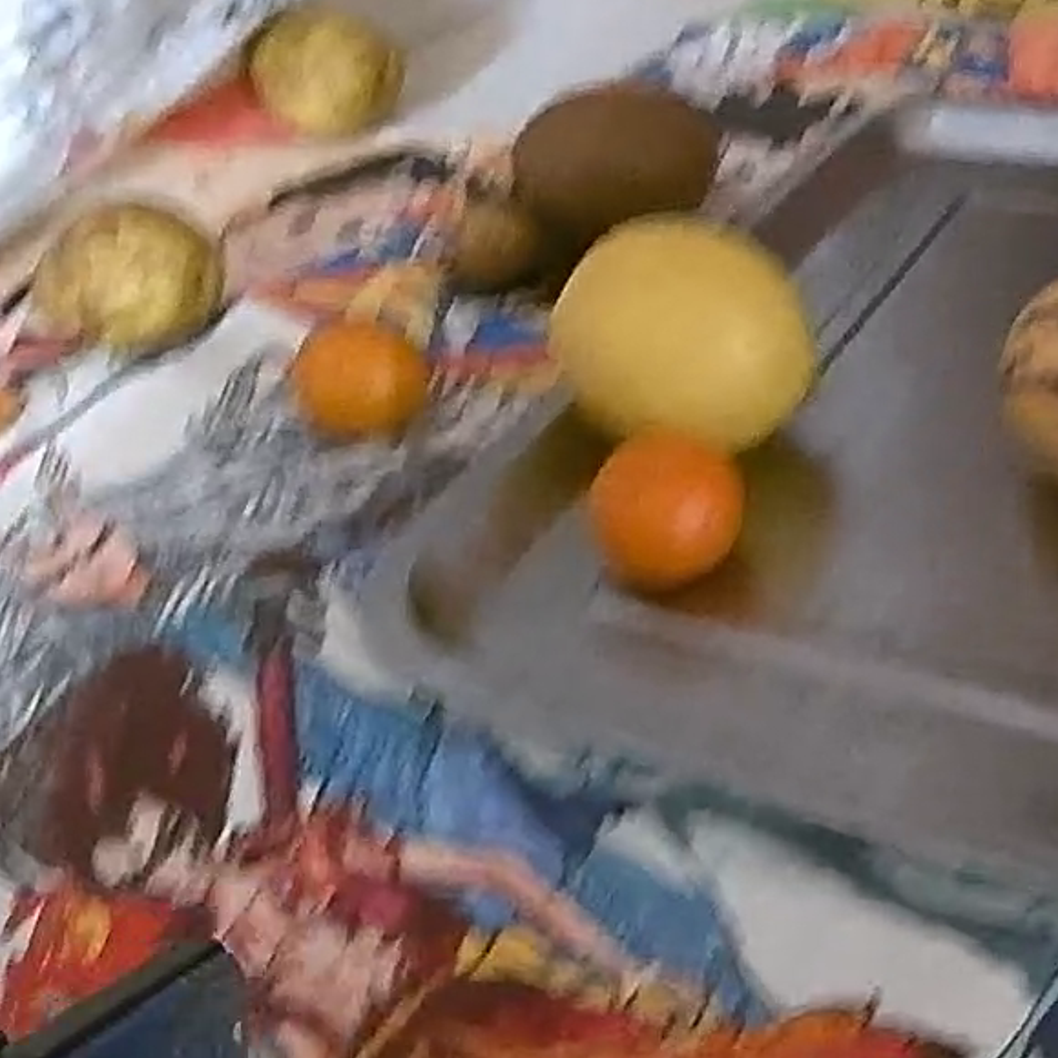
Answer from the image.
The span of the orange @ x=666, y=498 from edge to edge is 0.033 metres.
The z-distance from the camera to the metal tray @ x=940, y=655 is 0.269 metres.
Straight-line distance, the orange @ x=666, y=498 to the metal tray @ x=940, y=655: 0.066 metres.
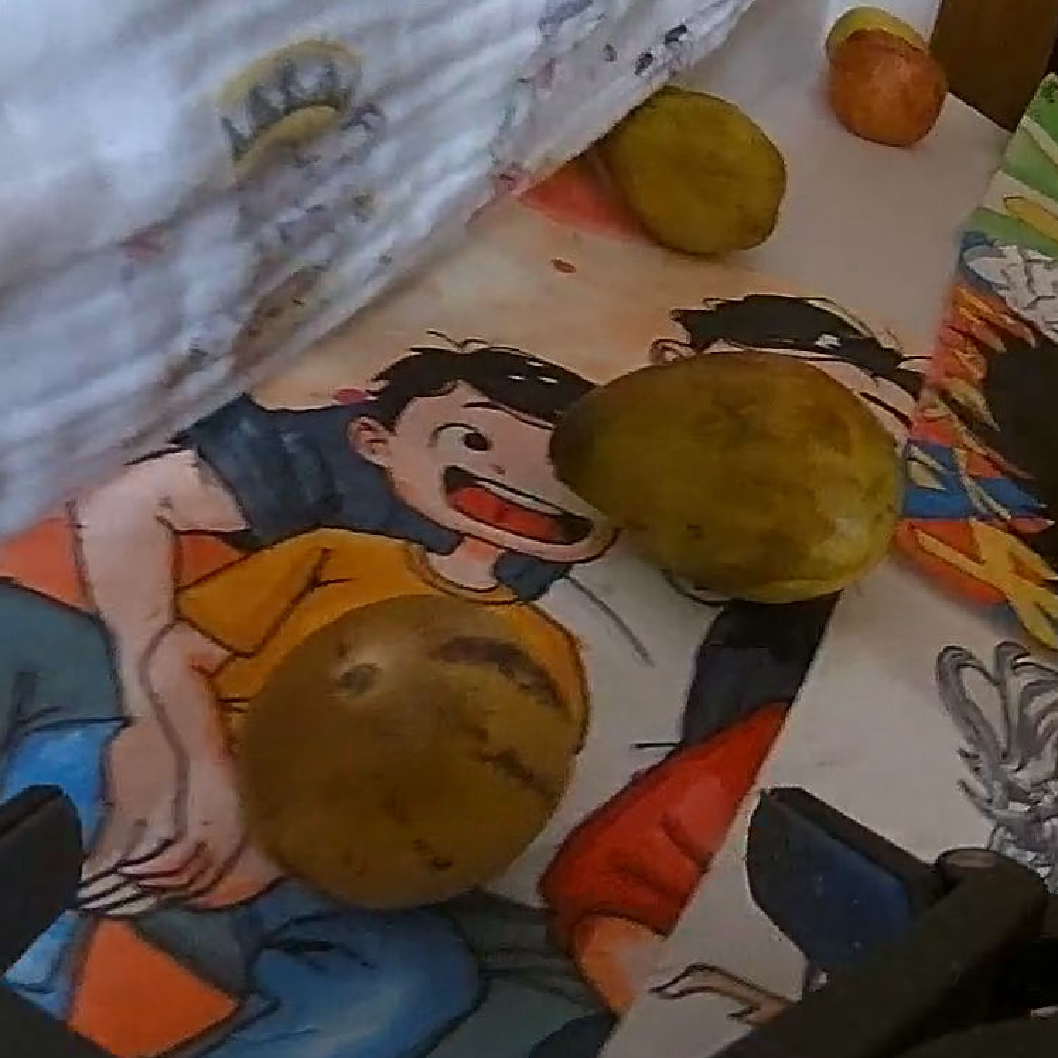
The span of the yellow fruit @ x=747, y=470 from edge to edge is 0.063 metres.
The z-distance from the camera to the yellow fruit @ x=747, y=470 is 0.194 metres.
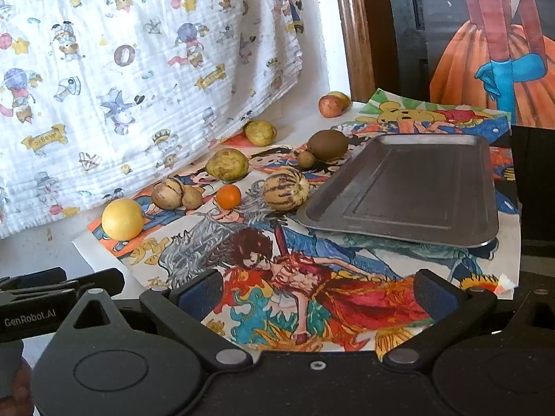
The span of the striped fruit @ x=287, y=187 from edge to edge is 0.052 metres.
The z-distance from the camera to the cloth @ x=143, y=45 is 0.351 metres.
